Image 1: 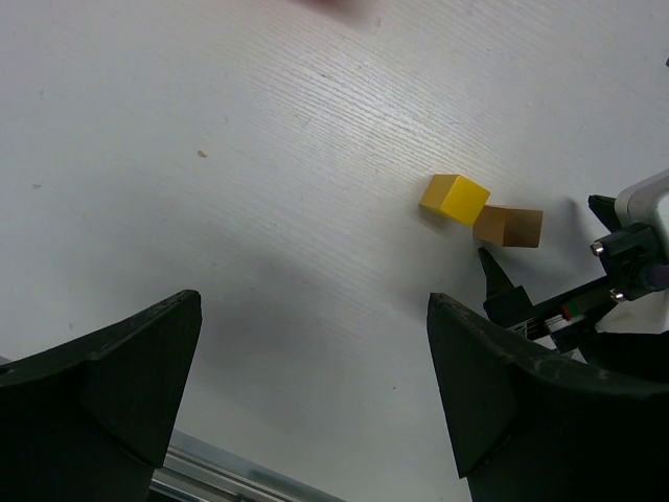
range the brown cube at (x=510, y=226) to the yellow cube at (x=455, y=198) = 40 mm
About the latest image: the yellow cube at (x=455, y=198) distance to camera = 254 mm
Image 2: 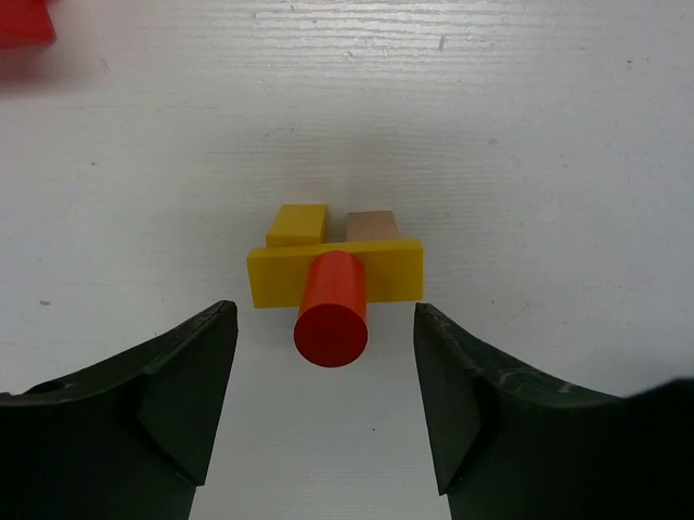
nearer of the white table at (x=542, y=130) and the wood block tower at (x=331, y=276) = the wood block tower
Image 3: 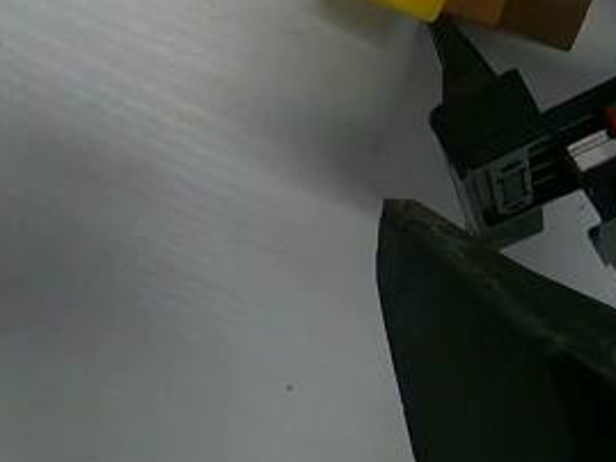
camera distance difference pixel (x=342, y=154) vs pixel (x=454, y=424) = 197 mm
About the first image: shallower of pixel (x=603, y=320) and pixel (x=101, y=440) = pixel (x=101, y=440)
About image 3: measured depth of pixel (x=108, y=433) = 329 mm
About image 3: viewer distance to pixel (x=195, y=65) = 293 mm
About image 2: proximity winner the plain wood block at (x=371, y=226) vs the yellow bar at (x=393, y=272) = the yellow bar
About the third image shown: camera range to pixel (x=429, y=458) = 129 mm
